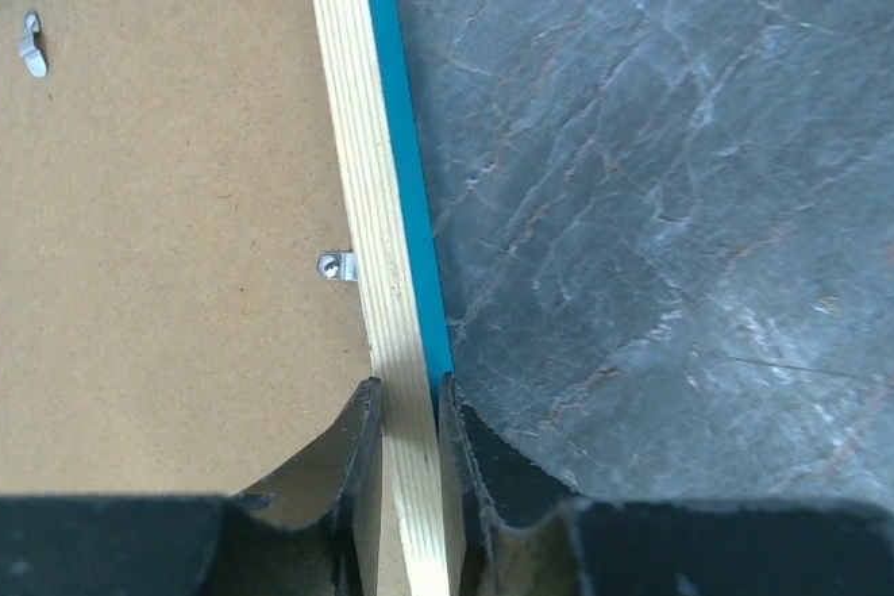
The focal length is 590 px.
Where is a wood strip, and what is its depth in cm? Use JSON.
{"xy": [373, 165], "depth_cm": 15.2}
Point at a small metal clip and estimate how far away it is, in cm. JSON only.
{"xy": [30, 53], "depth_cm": 20.8}
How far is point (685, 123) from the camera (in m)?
0.138
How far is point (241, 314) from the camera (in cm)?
18.9
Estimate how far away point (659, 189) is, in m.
0.141
